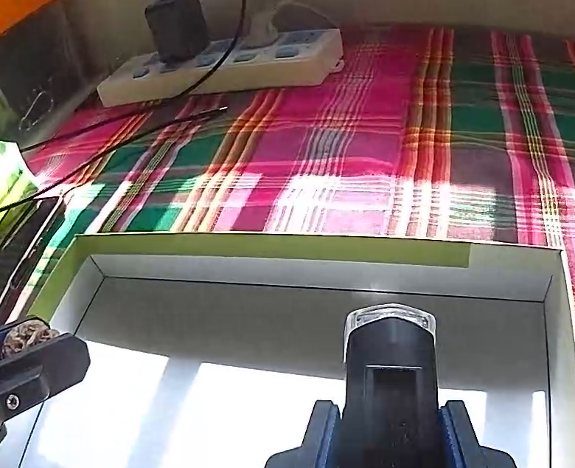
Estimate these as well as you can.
Q: Where along the depth axis is the surface at (363, 11), counting from the camera, in inches? Format: JSON
A: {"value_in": 17.6}
Q: I'm checking: the surface at (417, 411) further than 9.2 inches from the camera? Format: JSON
A: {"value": false}
Q: Could you figure out which of the surface at (399, 274) and the surface at (47, 49) is farther away? Format: JSON
A: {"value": "surface at (47, 49)"}
Q: What's the camera depth reading for the surface at (476, 379), in inches? Format: JSON
A: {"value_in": 6.2}
Q: Tell me how far it is between the surface at (399, 274) and the surface at (517, 175). Report lengths in inches. Format: JSON
A: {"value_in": 4.4}
Q: closer to camera: the surface at (517, 175) or the surface at (531, 285)? Format: JSON
A: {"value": "surface at (531, 285)"}
Q: Calculate the distance from the surface at (417, 411) to the surface at (363, 11). Report lengths in inches. Format: JSON
A: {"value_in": 17.7}
